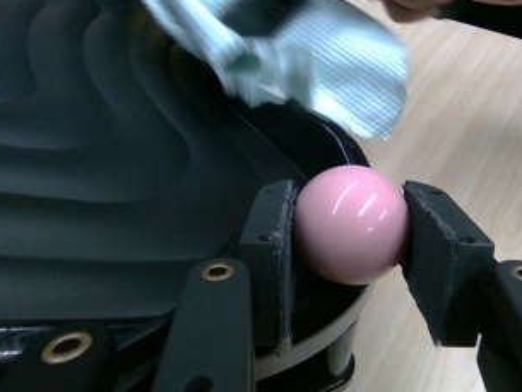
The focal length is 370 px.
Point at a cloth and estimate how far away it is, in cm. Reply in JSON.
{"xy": [327, 62], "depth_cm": 19.2}
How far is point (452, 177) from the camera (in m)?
0.293
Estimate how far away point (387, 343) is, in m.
0.207
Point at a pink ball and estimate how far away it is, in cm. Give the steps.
Position in the image: (349, 214)
Edges: (351, 166), (351, 283)
Apparent size = 283 − 166 = 117 px
Physical size ≈ 2.9 cm
Depth = focal length × physical size / apparent size = 370 × 2.9 / 117 = 9.2 cm
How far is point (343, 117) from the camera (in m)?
0.199
